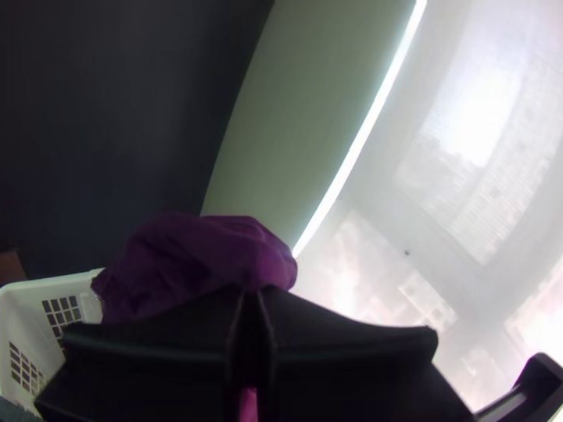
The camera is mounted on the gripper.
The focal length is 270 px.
From the viewpoint of this photo, the surface at column 116, row 151 is 32.0 inches away.
From the viewpoint of this photo, the surface at column 352, row 252 is 27.3 inches away.
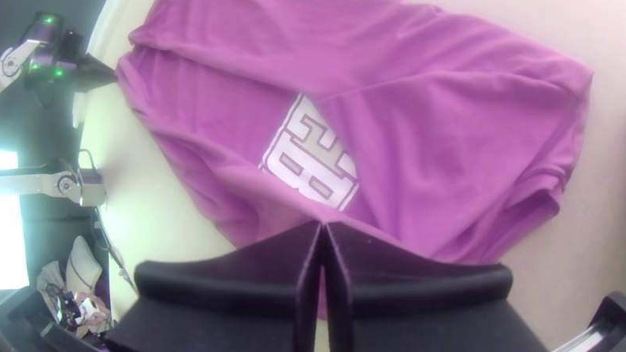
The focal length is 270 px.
From the viewpoint of this photo, the shirt at pixel column 450, row 140 is 6.3 inches away.
From the viewpoint of this photo, the surface at column 245, row 97 is 10.3 inches away.
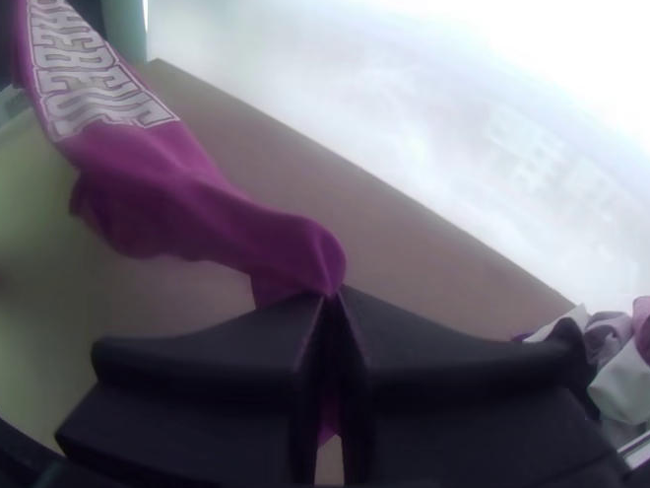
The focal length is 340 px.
From the viewpoint of this photo, the surface at column 324, row 66 is 23.4 inches away.
From the viewpoint of this photo, the surface at column 588, row 258 is 19.5 inches away.
